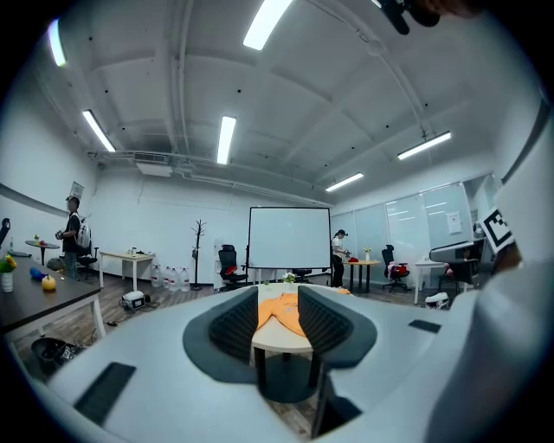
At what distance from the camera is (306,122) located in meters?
2.391

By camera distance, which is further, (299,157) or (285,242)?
(299,157)

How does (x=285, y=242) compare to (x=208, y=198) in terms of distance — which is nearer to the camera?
(x=285, y=242)

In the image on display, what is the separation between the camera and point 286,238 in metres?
1.825

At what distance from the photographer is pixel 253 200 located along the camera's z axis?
398.0 cm

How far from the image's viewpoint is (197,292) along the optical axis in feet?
8.365

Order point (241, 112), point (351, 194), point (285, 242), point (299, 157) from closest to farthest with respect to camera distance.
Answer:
point (285, 242) < point (241, 112) < point (299, 157) < point (351, 194)

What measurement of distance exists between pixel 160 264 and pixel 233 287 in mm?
1932

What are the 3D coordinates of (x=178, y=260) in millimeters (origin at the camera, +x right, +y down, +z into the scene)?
(-2442, 904, 2734)

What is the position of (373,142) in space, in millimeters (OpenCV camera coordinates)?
(2352, -1992, 2445)

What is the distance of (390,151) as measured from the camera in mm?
2593

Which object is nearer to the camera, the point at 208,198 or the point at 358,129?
the point at 358,129

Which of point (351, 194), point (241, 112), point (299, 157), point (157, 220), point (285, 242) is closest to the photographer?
point (285, 242)

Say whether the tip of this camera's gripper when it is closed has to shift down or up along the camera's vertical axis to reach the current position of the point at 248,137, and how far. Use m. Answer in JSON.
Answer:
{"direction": "up", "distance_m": 2.162}

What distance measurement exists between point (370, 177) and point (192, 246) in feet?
18.359

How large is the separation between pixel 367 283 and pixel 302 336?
10.225 ft

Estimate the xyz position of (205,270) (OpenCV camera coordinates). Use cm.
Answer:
(-181.6, 119.0, 297.3)

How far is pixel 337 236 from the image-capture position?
3.303m

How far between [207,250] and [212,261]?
32.0cm

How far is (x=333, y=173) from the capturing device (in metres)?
4.054

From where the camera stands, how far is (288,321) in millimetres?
559

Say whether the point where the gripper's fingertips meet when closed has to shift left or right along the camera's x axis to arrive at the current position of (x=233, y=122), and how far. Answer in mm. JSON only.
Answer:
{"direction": "left", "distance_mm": 628}

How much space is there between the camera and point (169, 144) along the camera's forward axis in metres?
2.377

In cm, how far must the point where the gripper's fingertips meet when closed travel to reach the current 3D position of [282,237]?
172.5

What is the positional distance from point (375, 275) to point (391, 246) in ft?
3.328

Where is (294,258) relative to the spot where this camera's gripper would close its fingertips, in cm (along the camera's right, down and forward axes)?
(23.8, 43.0, 166.4)

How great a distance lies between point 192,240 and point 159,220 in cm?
104.2
